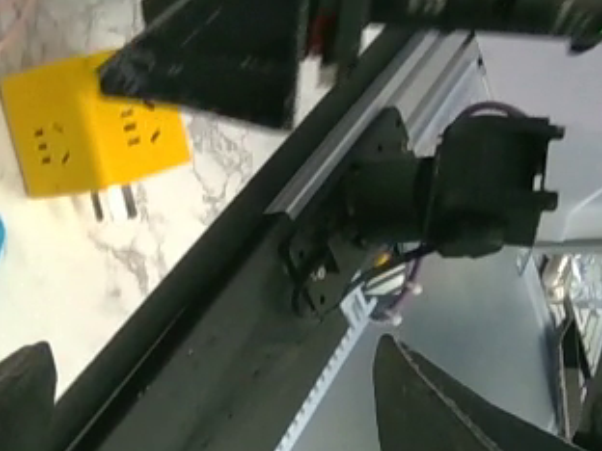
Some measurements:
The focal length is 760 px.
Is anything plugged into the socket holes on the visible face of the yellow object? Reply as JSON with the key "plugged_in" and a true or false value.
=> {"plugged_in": false}
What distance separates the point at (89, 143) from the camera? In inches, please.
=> It's roughly 12.6 inches from the lens.
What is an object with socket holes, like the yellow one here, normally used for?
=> It is normally used to supply electricity to devices that are plugged into it.
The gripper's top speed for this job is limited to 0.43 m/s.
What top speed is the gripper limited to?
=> The gripper is limited to 0.43 m/s.
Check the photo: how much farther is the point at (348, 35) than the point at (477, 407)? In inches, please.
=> Roughly 7.1 inches farther from the camera.
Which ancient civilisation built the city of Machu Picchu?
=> Machu Picchu was built by the Inca.
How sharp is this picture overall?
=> Somewhat blurry and low-resolution
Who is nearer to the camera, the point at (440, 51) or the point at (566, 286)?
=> The point at (440, 51) sits closer.
